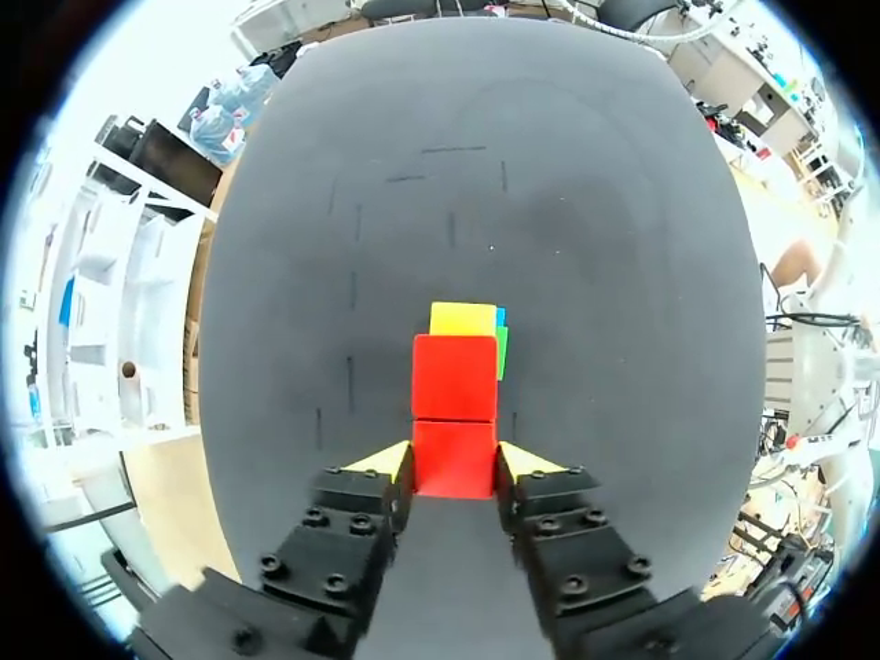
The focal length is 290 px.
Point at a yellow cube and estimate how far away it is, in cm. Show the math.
Location: (459, 319)
Edge pixels: (431, 318), (495, 318)
Apparent size = 495 − 431 = 64 px
Physical size ≈ 3.0 cm
Depth = focal length × physical size / apparent size = 290 × 3.0 / 64 = 13.6 cm
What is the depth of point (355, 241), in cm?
23.5
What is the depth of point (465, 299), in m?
0.223
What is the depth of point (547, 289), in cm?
21.8
